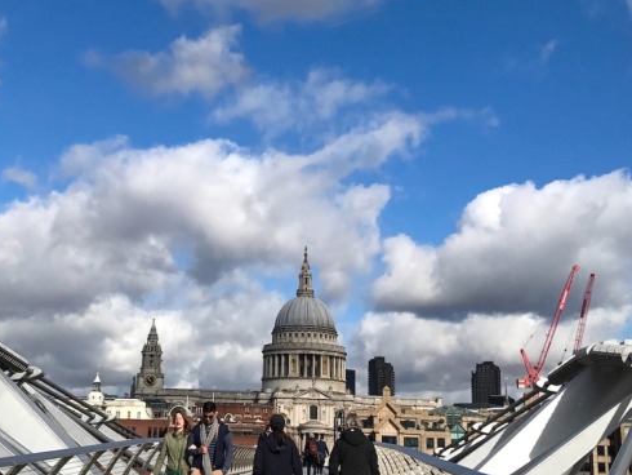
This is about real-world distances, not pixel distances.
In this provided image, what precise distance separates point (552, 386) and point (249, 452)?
25.7 meters

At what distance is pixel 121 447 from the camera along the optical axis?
491 inches

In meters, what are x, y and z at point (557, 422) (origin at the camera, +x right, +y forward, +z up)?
(4.15, 17.67, -3.18)

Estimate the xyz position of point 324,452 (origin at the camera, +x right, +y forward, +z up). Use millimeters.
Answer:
(319, 43647, -9220)

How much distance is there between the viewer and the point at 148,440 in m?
14.0

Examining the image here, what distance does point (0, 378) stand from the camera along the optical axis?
15660mm

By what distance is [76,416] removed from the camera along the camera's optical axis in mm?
20240

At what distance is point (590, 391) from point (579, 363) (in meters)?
0.56

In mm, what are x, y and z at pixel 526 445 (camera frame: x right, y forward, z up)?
(3625, 17721, -3590)

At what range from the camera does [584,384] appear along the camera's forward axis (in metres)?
17.4

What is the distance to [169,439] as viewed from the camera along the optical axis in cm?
1144

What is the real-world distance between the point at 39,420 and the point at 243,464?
24458mm

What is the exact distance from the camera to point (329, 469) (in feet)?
36.7

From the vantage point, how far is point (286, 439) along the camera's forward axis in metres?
10.3

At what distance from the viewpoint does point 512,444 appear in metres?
17.8
